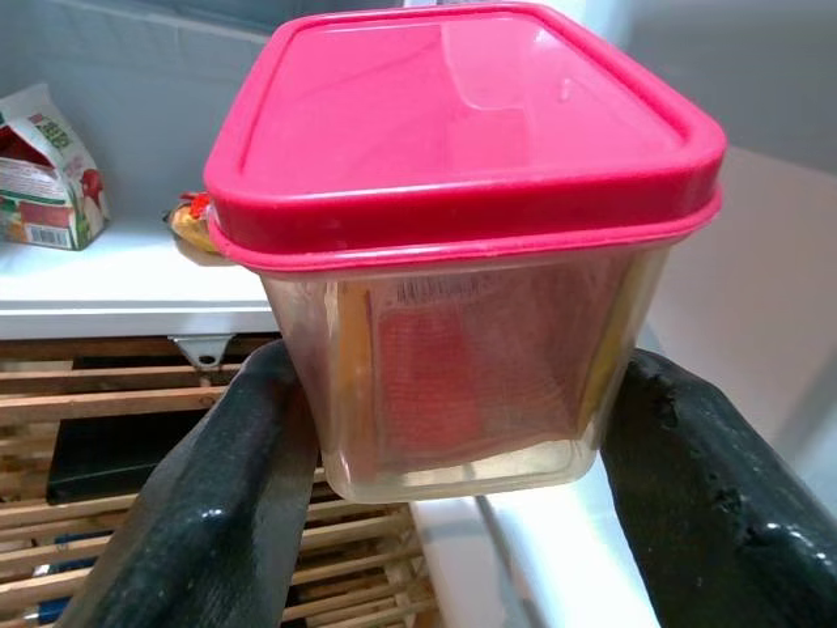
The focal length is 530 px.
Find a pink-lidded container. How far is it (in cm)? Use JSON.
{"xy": [458, 190], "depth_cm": 5.6}
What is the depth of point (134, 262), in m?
0.459
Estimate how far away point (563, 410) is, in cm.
8.7
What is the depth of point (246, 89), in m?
0.084
